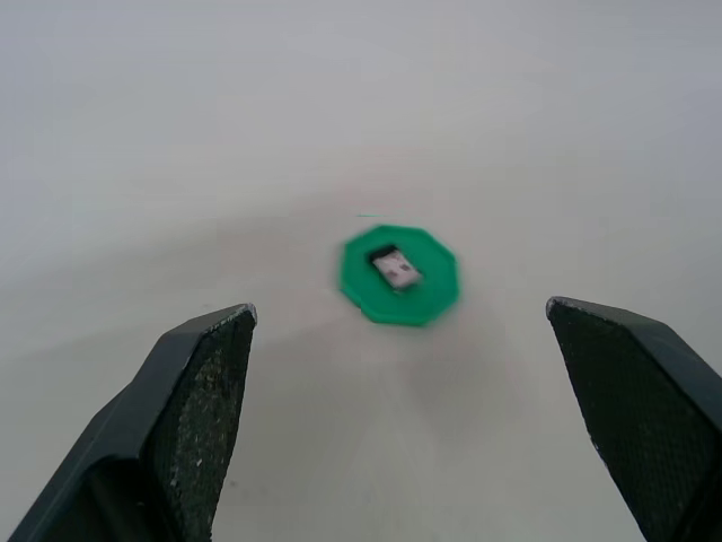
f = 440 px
### What does the octagonal green disc measure across (metres)? Answer in JSON.
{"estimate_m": 0.05}

